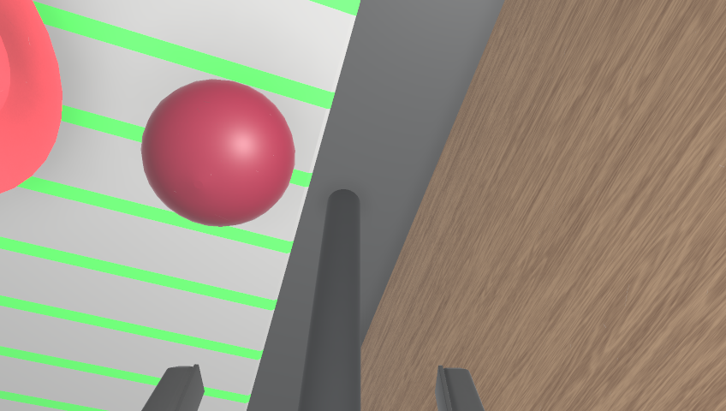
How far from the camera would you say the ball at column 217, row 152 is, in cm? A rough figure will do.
17 centimeters or so.
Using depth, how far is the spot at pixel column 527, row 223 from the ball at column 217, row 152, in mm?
540 millimeters
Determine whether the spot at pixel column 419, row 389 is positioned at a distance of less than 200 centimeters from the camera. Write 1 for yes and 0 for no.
1
